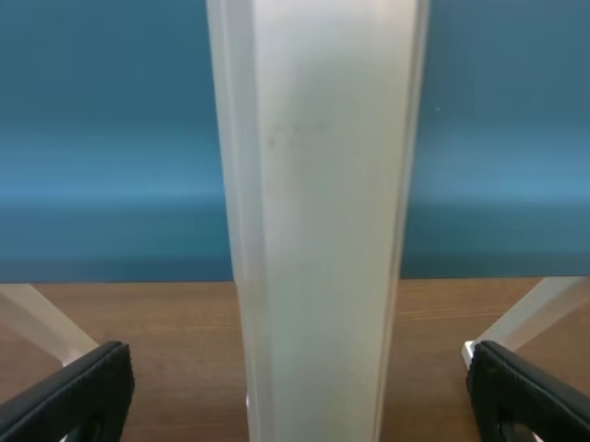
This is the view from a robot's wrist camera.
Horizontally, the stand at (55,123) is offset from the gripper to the left.
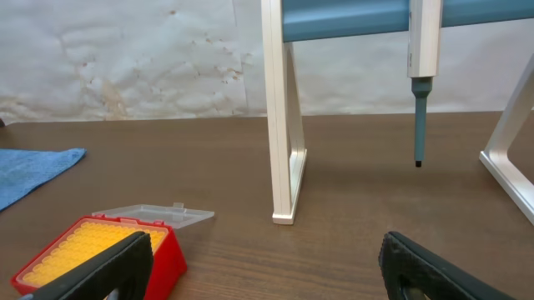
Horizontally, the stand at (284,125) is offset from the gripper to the right.
